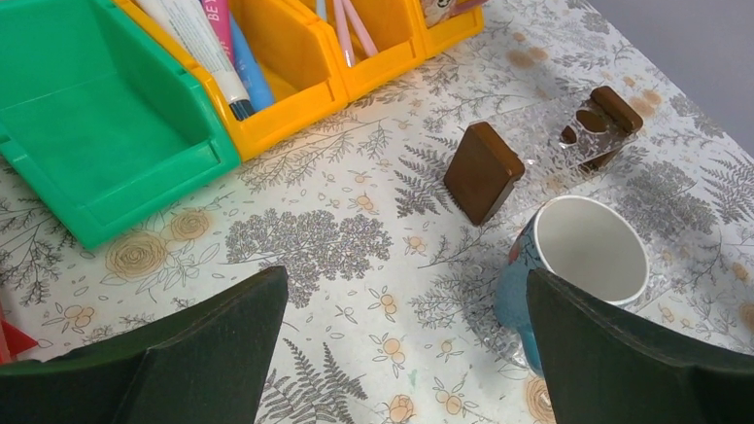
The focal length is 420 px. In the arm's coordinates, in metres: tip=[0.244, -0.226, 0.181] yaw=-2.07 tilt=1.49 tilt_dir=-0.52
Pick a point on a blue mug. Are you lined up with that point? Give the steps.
Blue mug: pixel (579, 242)
Where the gripper would land if it went straight down: (350, 391)
Offset right in the picture ≈ 0.153 m
Offset up in the picture ≈ 0.096 m
Picture right, in the arm's axes = (cos(yaw), sin(yaw)) = (cos(-2.07), sin(-2.07)) = (-0.479, -0.878)
Picture up, in the arm's axes = (-sin(yaw), cos(yaw)) = (0.878, -0.479)
Move = offset right × picture right + offset up × picture up = 0.153 × (-0.479, -0.878) + 0.096 × (0.878, -0.479) = (0.011, -0.180) m
New position = tip + move = (0.244, -0.226) + (0.011, -0.180) = (0.255, -0.406) m
Length of the move = √(0.011² + (-0.180)²) = 0.180 m
Lined up (within 0.02 m)? 0.180 ≥ 0.02, so no
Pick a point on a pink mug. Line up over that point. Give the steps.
Pink mug: pixel (441, 7)
Where the gripper would land if it went straight down: (350, 391)
Offset right in the picture ≈ 0.059 m
Offset up in the picture ≈ 0.400 m
Picture right, in the arm's axes = (cos(yaw), sin(yaw)) = (cos(-2.07), sin(-2.07)) = (-0.479, -0.878)
Picture up, in the arm's axes = (-sin(yaw), cos(yaw)) = (0.878, -0.479)
Move = offset right × picture right + offset up × picture up = 0.059 × (-0.479, -0.878) + 0.400 × (0.878, -0.479) = (0.323, -0.243) m
New position = tip + move = (0.244, -0.226) + (0.323, -0.243) = (0.567, -0.469) m
Length of the move = √(0.323² + (-0.243)²) = 0.404 m
Lined up before the move (within 0.02 m)? 0.404 ≥ 0.02, so no
